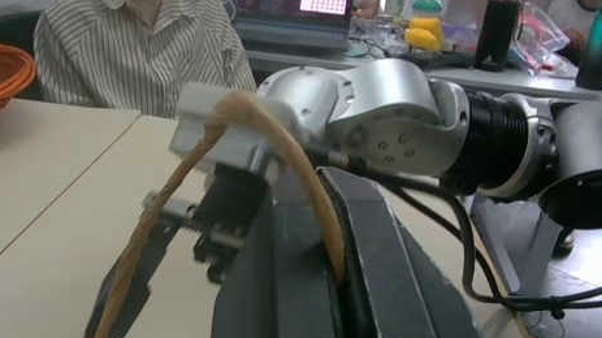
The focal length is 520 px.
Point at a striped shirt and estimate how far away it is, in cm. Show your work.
Location: (99, 56)
Edge pixels: (38, 24), (243, 52)
Apparent size = √((243 - 38)² + (52 - 24)²) = 207 px
Real size ≈ 39.0 cm
Depth = focal length × real size / apparent size = 520 × 39.0 / 207 = 98.0 cm
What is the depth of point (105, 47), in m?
0.903
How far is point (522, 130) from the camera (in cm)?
31.7
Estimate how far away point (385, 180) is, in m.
0.311
